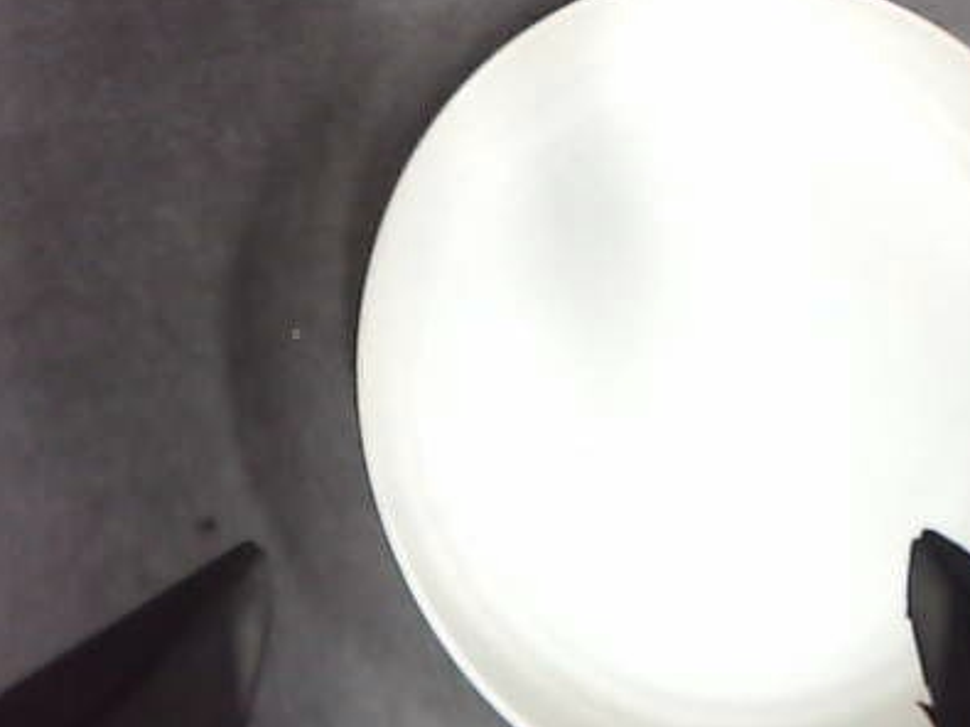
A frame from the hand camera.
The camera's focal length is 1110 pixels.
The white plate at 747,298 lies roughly 17.8 centimeters from the fingertips.
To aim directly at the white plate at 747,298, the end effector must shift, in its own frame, down.
